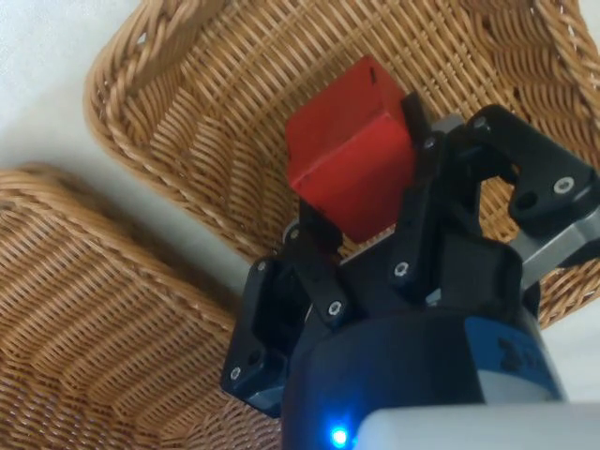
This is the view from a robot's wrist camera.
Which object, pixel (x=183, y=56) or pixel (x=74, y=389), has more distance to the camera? That's pixel (x=74, y=389).
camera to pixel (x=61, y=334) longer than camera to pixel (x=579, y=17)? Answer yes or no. Yes.
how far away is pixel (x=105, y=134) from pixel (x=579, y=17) I'd say 8.2 in.
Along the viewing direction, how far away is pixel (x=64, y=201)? Somewhere near 10.6 in.
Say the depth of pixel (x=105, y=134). 9.6 in or so.
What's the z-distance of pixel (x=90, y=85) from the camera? It's 9.2 in away.
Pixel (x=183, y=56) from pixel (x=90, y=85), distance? It's about 2.4 in.
